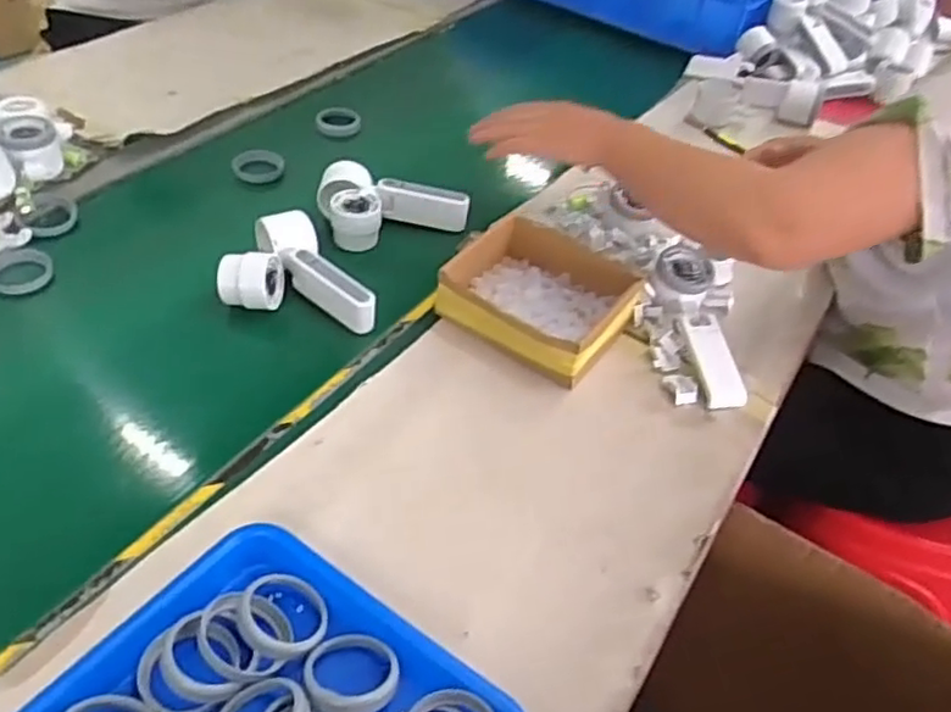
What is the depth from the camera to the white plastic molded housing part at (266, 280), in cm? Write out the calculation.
Opposite edges: (217, 265), (376, 300)
Actual size across the line of sight ≈ 16.2 cm
Size in the image = sqrt((376 - 217)^2 + (300 - 265)^2) = 163 px
Focal length ≈ 770 px
Distance from the camera = focal length * actual size / size in the image = 770 * 16.2 / 163 = 76.5 cm
